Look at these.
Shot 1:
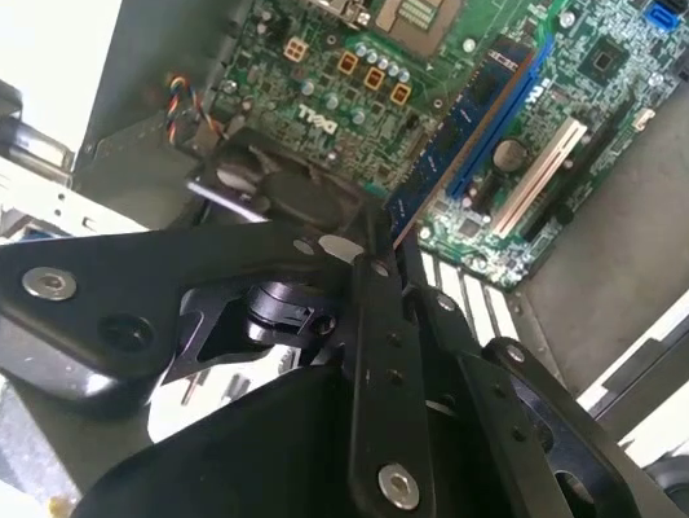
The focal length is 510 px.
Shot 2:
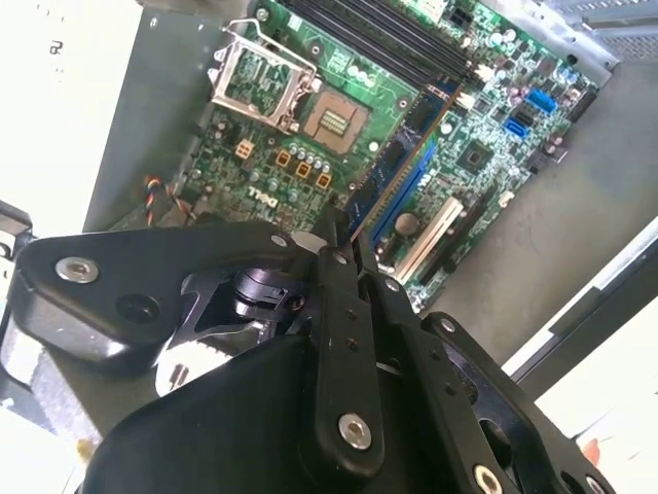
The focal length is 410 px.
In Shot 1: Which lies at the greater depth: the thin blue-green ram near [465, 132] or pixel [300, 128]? Pixel [300, 128].
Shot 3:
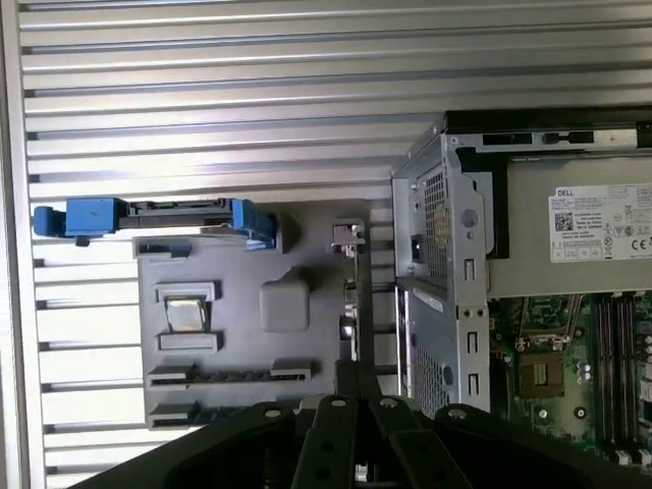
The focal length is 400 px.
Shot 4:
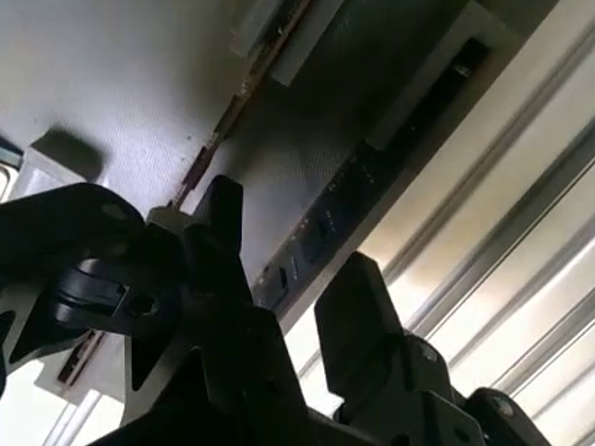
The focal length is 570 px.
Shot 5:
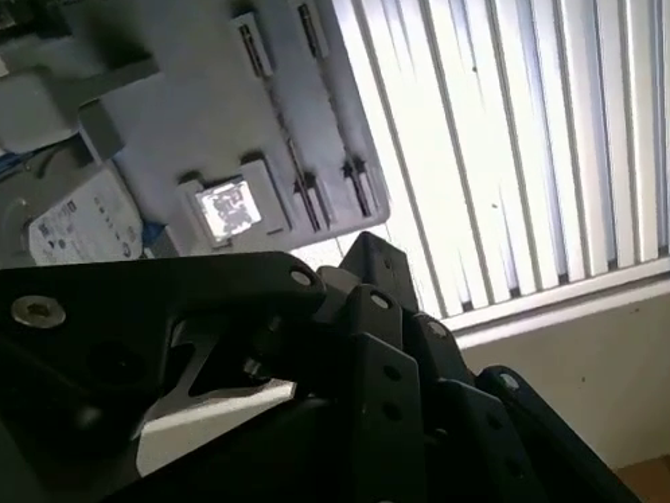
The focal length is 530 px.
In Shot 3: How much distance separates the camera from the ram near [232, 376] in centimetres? 36.5 centimetres.
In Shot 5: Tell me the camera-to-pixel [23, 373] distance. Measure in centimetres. 6.6 centimetres.
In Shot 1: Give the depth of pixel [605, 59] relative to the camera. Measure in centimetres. 29.4 centimetres.
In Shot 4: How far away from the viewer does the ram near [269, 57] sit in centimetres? 13.9 centimetres.
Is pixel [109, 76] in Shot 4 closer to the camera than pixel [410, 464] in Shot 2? No.
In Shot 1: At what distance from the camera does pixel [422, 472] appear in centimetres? 6.7 centimetres.
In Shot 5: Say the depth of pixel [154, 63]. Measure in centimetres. 34.3 centimetres.
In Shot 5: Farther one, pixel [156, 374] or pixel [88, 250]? Pixel [88, 250].
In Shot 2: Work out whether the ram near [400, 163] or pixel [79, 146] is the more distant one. Pixel [79, 146].
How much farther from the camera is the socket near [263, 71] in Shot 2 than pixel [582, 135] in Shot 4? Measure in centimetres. 14.4 centimetres.
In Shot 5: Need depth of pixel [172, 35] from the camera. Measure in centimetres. 33.7 centimetres.
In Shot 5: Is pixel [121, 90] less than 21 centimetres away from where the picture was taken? No.
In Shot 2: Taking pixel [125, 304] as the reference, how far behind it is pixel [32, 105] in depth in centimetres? 11.0 centimetres.
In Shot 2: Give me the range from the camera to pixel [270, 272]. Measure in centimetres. 11.1 centimetres.
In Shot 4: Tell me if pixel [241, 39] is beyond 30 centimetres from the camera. No.
